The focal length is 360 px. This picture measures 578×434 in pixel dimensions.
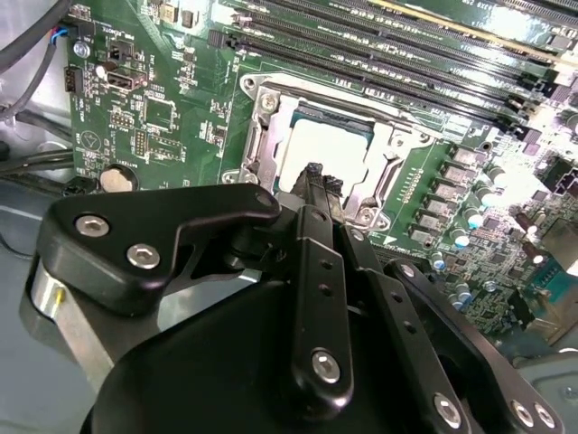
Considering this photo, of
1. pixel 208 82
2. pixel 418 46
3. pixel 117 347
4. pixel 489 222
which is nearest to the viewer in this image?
pixel 117 347

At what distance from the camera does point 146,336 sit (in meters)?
0.069

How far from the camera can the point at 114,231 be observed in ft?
0.241

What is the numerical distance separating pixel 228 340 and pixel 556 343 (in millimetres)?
223

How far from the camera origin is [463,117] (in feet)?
0.575

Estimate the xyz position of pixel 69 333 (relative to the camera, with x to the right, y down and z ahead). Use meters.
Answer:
(-0.044, 0.024, 0.071)

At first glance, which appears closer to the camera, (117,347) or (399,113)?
(117,347)

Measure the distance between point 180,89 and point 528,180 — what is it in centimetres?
19.1

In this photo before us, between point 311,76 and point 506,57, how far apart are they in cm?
8.8

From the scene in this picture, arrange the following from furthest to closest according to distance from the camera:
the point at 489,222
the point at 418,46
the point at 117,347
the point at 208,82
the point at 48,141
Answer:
the point at 48,141 → the point at 489,222 → the point at 208,82 → the point at 418,46 → the point at 117,347

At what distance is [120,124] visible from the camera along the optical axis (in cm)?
20.1

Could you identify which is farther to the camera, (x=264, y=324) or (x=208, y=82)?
(x=208, y=82)

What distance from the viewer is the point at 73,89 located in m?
0.189

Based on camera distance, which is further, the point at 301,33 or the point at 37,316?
the point at 301,33

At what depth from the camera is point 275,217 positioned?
0.114 meters

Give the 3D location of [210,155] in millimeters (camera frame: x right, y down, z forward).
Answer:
(-44, -34, 204)

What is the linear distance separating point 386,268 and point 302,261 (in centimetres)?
4.2

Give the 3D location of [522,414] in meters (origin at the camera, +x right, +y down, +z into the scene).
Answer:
(0.050, 0.042, 0.076)

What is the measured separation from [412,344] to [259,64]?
0.148 m

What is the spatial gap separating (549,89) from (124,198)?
0.174 metres

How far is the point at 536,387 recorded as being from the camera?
7.29 inches

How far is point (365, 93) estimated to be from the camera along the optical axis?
0.175m

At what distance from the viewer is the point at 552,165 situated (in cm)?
18.4
